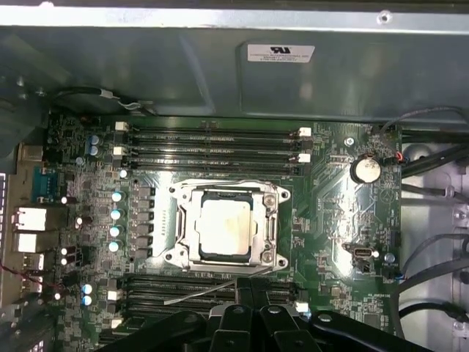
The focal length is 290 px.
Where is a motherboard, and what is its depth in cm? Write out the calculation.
Position in the image: (181, 205)
Edge pixels: (58, 232), (399, 235)
Apparent size = √((399 − 58)² + (235 − 232)²) = 341 px
True size ≈ 28.9 cm
Distance from the camera = focal length × true size ÷ apparent size = 290 × 28.9 ÷ 341 = 24.6 cm
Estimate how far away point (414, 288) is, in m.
0.251
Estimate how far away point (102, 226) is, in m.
0.251
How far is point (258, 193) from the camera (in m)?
0.241
